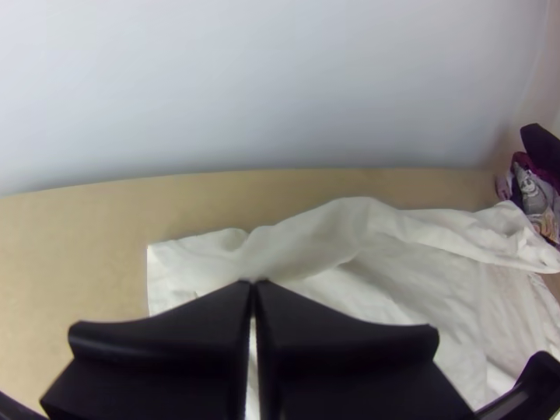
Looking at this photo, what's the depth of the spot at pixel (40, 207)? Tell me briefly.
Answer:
That's 20.8 cm.
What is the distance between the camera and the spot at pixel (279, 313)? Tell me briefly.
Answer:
Somewhere near 6.4 cm.
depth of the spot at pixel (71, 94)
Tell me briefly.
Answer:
Maybe 26.3 cm.
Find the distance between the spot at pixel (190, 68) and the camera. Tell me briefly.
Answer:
31.5 cm.
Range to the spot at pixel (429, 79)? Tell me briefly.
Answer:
Somewhere near 46.5 cm.
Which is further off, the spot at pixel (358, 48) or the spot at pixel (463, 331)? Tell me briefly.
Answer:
The more distant is the spot at pixel (358, 48).
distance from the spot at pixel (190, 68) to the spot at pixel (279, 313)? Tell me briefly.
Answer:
Estimated: 35.4 cm.
